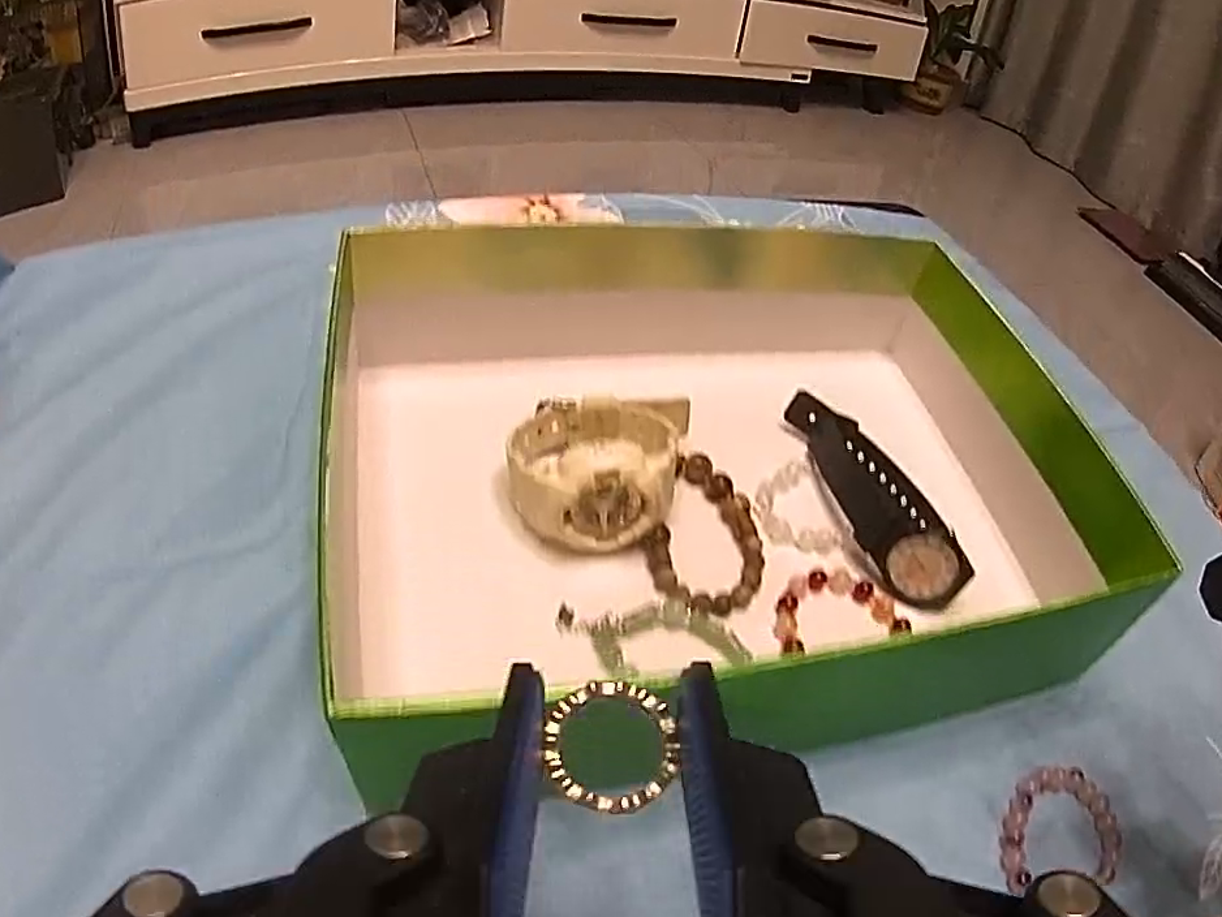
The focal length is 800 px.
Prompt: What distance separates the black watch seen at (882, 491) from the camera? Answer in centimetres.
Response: 30.2 cm.

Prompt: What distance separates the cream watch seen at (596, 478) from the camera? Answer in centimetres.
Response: 26.9 cm.

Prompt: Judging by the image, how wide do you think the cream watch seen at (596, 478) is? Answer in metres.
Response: 0.061 m.

